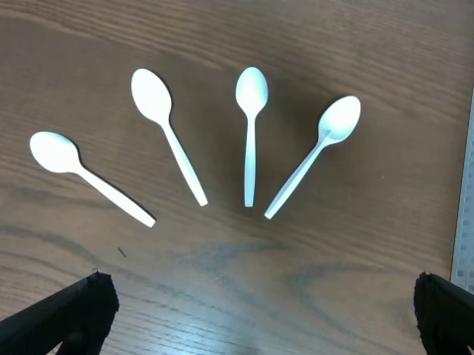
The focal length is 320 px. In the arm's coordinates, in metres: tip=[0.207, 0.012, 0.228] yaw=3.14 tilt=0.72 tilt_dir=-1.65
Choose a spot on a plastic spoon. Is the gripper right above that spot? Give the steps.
Plastic spoon: pixel (150, 92)
Spot straight below the gripper: (243, 271)
Offset right in the picture ≈ -0.107 m
Offset up in the picture ≈ 0.189 m
Picture right, in the arm's axes = (cos(yaw), sin(yaw)) = (cos(3.14), sin(3.14)) = (-1.000, 0.002)
Picture up, in the arm's axes = (-sin(yaw), cos(yaw)) = (-0.002, -1.000)
Move = offset right × picture right + offset up × picture up = -0.107 × (-1.000, 0.002) + 0.189 × (-0.002, -1.000) = (0.107, -0.189) m
New position = tip + move = (0.207, 0.012) + (0.107, -0.189) = (0.314, -0.177) m
Distance to move = √(0.107² + (-0.189)²) = 0.217 m
Lined up (within 0.02 m)? 0.217 ≥ 0.02, so no
